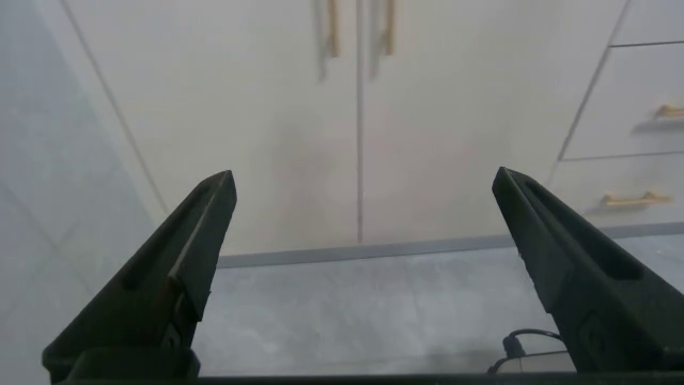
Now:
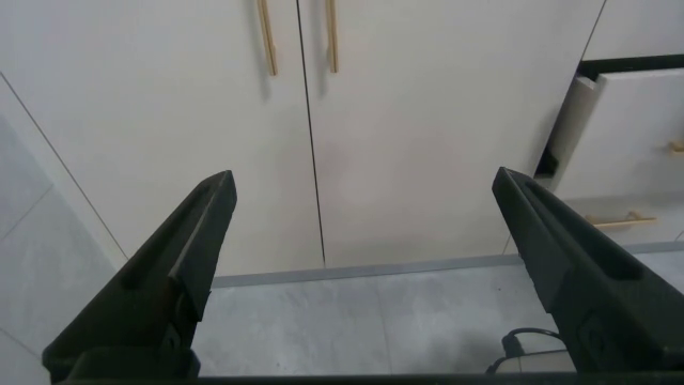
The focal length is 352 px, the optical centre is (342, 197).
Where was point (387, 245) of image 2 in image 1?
[419, 223]
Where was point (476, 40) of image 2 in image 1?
[515, 25]
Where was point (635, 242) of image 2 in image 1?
[652, 221]
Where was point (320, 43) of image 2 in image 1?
[376, 27]
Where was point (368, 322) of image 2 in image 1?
[399, 297]
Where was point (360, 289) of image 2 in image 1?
[390, 268]
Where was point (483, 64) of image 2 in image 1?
[520, 48]
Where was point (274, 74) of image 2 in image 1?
[334, 56]
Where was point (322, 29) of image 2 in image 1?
[379, 14]
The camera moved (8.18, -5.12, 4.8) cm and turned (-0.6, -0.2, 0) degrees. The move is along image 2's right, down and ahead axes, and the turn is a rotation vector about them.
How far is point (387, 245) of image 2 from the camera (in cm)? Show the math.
Same point in image 1: (419, 223)
Lens distortion: small
With the camera's turn undone = (419, 223) rotated by (0.6, 0.2, 0) degrees = (420, 219)
Disparity in x = 420 - 387 = 33 px
Pixels from centre = 420 - 342 = 78 px
Depth = (focal length * move right - pixels from centre * move ahead) / disparity = (352 * 8.18 - 78 * 4.8) / 33 = (2879.36 - 374.4) / 33 = 2504.96 / 33 = 75.9 cm
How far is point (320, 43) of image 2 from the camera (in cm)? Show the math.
Same point in image 1: (376, 27)
Lens distortion: small
With the camera's turn undone = (376, 27) rotated by (0.6, 0.2, 0) degrees = (377, 22)
Disparity in x = 377 - 320 = 57 px
Pixels from centre = 377 - 342 = 35 px
Depth = (focal length * move right - pixels from centre * move ahead) / disparity = (352 * 8.18 - 35 * 4.8) / 57 = (2879.36 - 168) / 57 = 2711.36 / 57 = 47.6 cm
